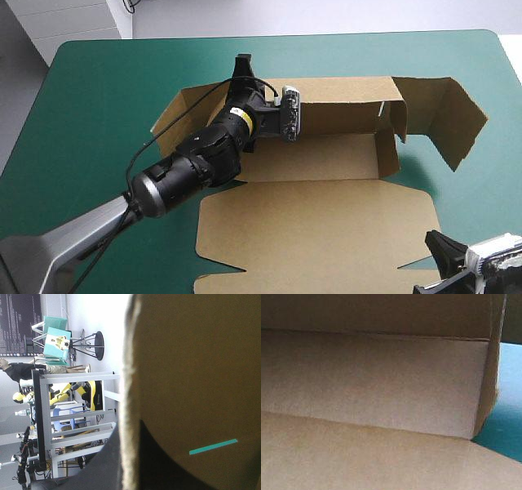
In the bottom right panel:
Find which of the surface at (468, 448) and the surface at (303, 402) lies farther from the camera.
surface at (303, 402)
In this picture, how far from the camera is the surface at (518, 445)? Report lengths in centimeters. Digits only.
36.0
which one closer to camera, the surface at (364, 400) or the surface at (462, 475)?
surface at (462, 475)
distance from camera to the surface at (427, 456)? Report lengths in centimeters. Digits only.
35.7
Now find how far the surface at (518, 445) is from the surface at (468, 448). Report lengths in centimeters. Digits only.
4.2
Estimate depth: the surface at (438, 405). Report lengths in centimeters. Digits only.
38.0
